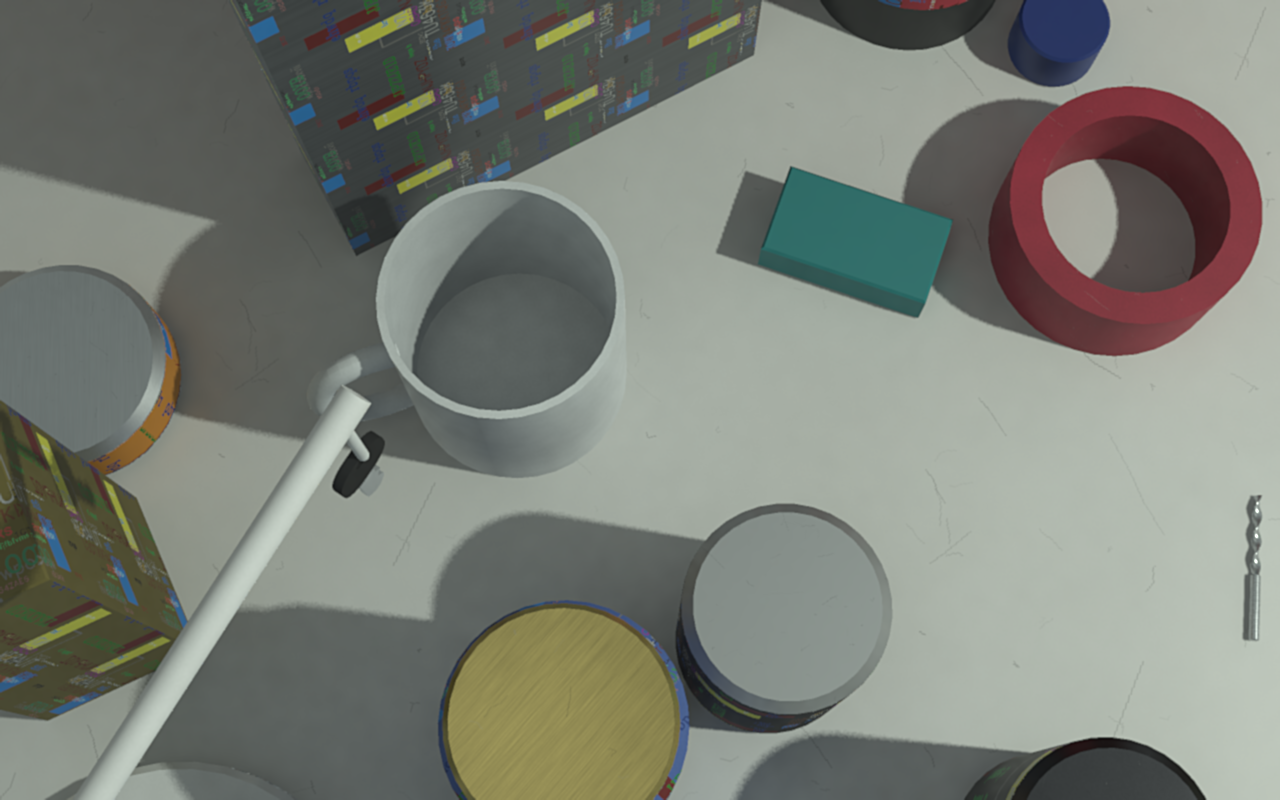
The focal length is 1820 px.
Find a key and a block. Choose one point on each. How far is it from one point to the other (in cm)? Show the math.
Key: at (361, 470), depth ~ 53.0 cm
Block: at (855, 242), depth ~ 75.8 cm
Gap in the image plane ~ 19.1 cm
Depth gap = 75.8 - 53.0 = 22.8 cm
Straight-line distance = sqrt(gap in the image plane**2 + depth gap**2) = sqrt(19.1**2 + 22.8**2) = 29.7 cm
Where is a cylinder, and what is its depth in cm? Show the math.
Position in the image: (1057, 39)
Edge pixels: (1008, 43), (1104, 43)
Apparent span = 1104 - 1008 = 96 px
Physical span ~ 4.0 cm
Depth = focal length * physical span / apparent span = 1820 * 4.0 / 96 = 75.8 cm
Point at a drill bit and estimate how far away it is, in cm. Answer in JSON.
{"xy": [1255, 574], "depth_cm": 74.3}
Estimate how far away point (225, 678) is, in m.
0.74
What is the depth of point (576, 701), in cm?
60.1
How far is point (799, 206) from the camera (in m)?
0.76
